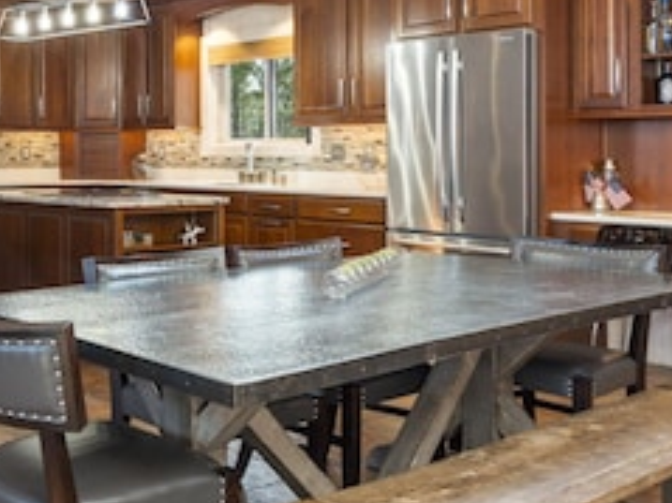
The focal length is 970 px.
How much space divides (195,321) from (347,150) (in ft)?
16.3

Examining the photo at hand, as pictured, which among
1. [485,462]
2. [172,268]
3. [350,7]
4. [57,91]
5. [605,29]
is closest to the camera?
[485,462]

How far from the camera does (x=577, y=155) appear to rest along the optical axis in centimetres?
580

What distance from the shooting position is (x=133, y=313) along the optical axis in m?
2.56

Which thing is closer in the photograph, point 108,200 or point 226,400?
point 226,400

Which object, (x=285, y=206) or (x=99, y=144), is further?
(x=99, y=144)

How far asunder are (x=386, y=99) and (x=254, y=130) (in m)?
1.88

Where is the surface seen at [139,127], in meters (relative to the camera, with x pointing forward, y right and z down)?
(8.32, -1.71, -1.07)

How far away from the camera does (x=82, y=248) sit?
19.0ft

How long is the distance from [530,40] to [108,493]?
411 centimetres

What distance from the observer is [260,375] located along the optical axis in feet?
6.44

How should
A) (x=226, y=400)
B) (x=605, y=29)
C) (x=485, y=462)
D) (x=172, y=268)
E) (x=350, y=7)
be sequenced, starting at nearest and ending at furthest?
1. (x=226, y=400)
2. (x=485, y=462)
3. (x=172, y=268)
4. (x=605, y=29)
5. (x=350, y=7)

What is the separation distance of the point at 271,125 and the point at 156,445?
580cm

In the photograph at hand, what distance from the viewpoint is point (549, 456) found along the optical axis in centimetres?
258

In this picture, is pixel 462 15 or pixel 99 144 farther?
pixel 99 144

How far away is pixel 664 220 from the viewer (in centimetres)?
518

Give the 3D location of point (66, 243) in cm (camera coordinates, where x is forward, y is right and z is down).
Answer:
(593, -168, -4)

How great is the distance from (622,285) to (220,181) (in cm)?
500

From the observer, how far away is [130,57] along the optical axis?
326 inches

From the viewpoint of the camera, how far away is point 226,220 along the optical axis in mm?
7072

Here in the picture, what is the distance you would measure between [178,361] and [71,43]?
6779 mm

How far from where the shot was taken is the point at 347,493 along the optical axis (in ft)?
7.35

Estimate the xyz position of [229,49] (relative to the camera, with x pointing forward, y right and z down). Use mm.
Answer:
(8038, -888, -1690)
